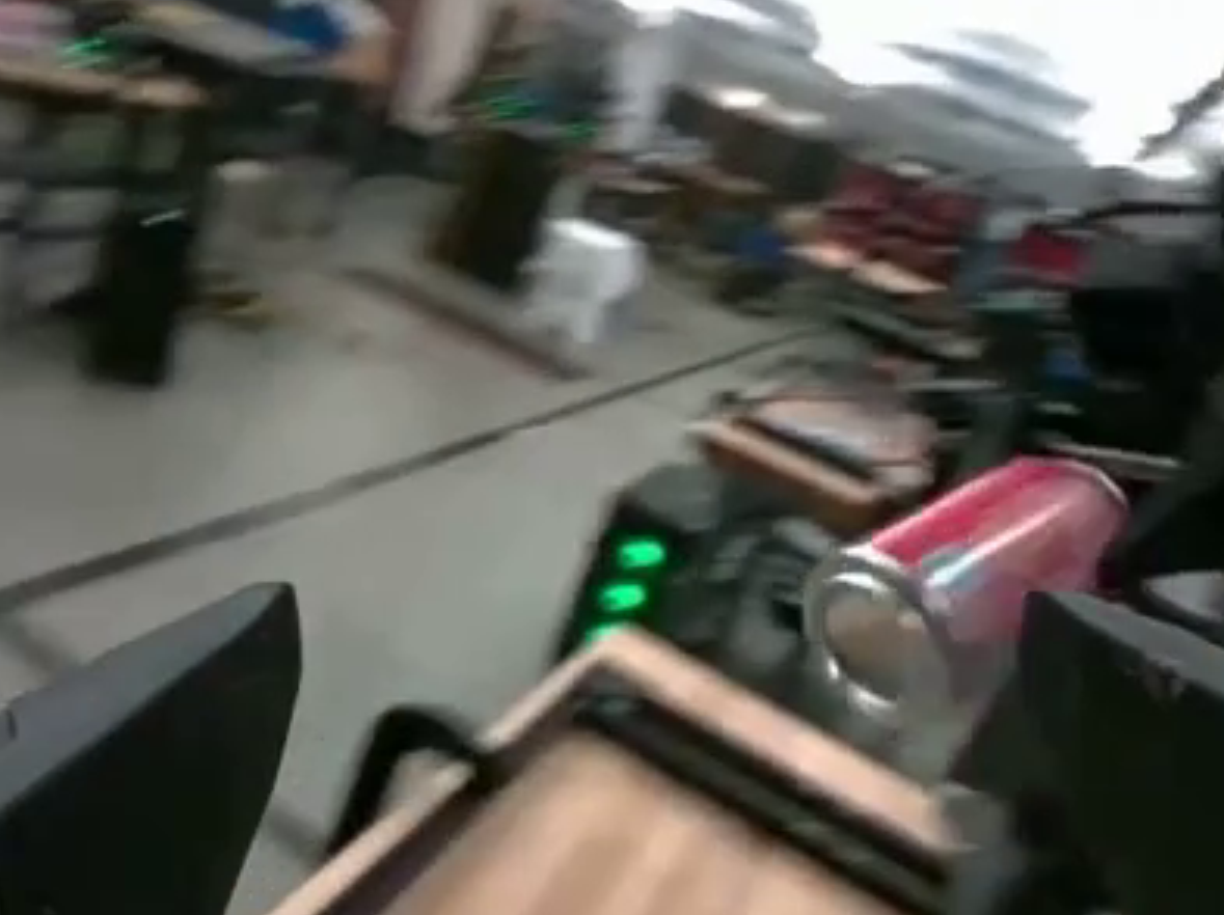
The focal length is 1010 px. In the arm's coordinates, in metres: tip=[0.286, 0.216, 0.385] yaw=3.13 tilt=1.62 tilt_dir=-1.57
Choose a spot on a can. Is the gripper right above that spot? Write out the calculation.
Can: pixel (970, 561)
Where the gripper would land: below the picture
Offset right in the picture ~ 0.120 m
Offset up in the picture ~ 0.177 m
Picture right, in the arm's axes = (cos(yaw), sin(yaw)) = (cos(3.13), sin(3.13)) = (-1.000, 0.012)
Picture up, in the arm's axes = (-sin(yaw), cos(yaw)) = (-0.012, -1.000)
Move = offset right * picture right + offset up * picture up = 0.120 * (-1.000, 0.012) + 0.177 * (-0.012, -1.000) = (-0.122, -0.176) m
Target = tip + move = (0.286, 0.216) + (-0.122, -0.176) = (0.164, 0.040) m
Distance to move = sqrt((-0.122)**2 + (-0.176)**2) = 0.214 m
Lined up (within 0.02 m)? 0.214 >= 0.02, so no
